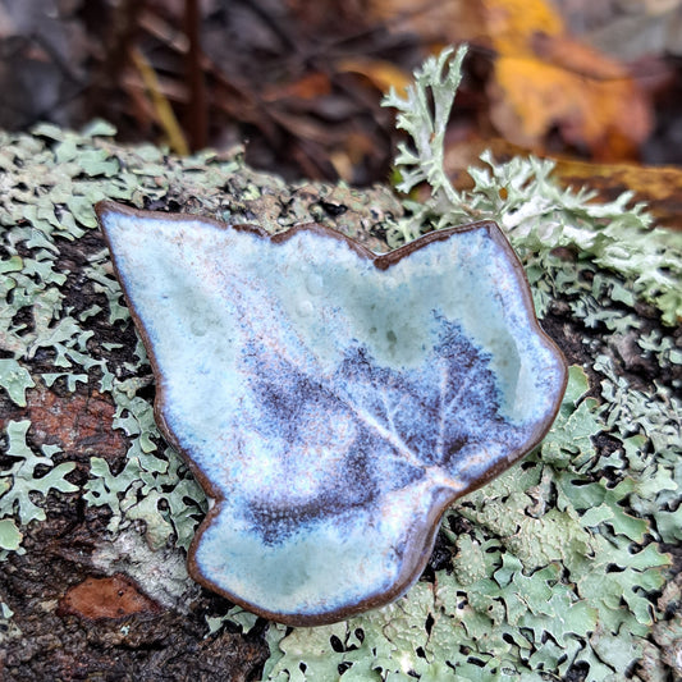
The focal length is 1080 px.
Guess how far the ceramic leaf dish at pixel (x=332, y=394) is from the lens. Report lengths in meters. 0.159
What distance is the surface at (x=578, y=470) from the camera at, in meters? 0.170
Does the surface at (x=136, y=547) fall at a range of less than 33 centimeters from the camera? yes
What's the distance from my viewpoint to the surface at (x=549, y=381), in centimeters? 15.2
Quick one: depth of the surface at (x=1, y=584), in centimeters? 15.4
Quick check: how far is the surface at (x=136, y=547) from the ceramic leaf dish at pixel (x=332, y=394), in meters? 0.036
